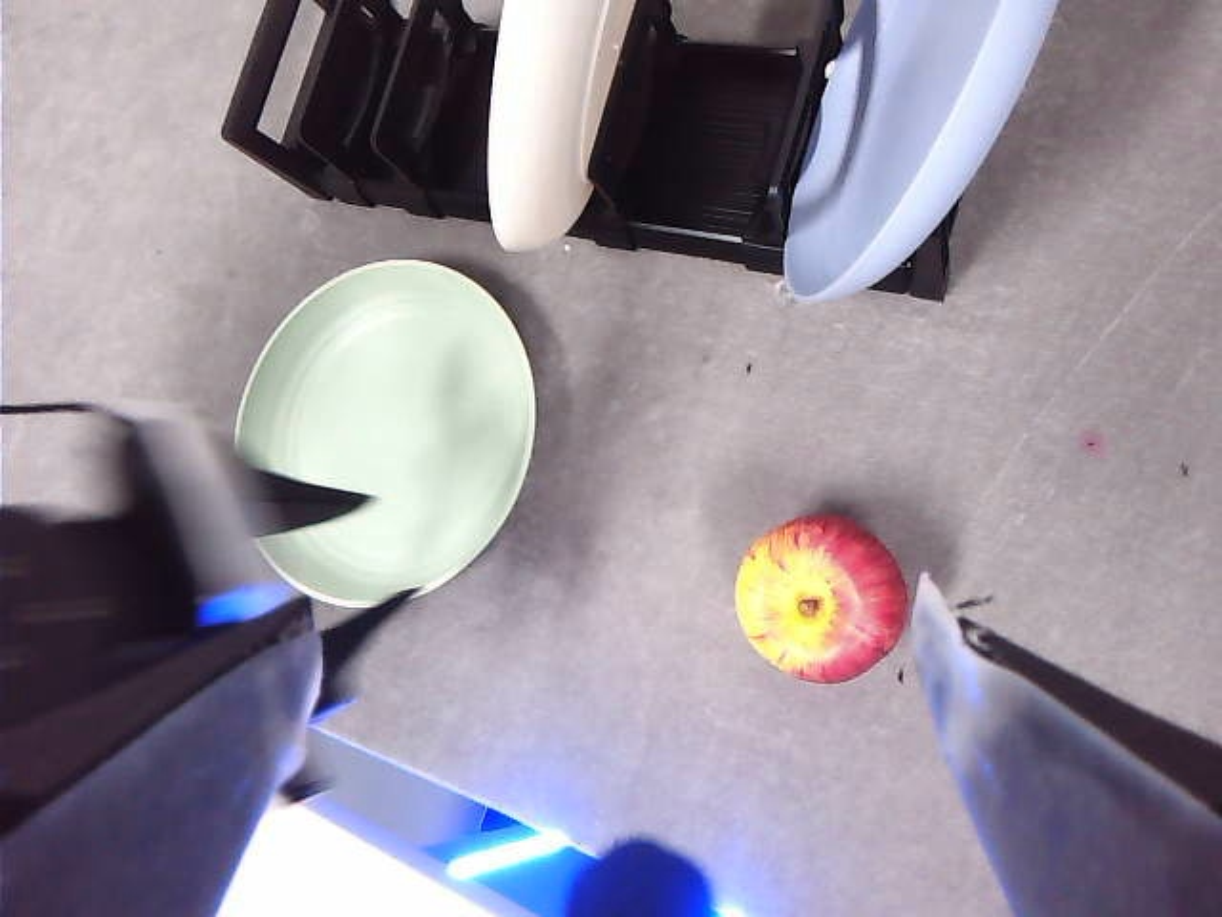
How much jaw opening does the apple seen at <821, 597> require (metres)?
0.07 metres

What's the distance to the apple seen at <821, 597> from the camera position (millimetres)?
352 millimetres

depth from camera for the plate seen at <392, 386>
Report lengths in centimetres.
52 centimetres

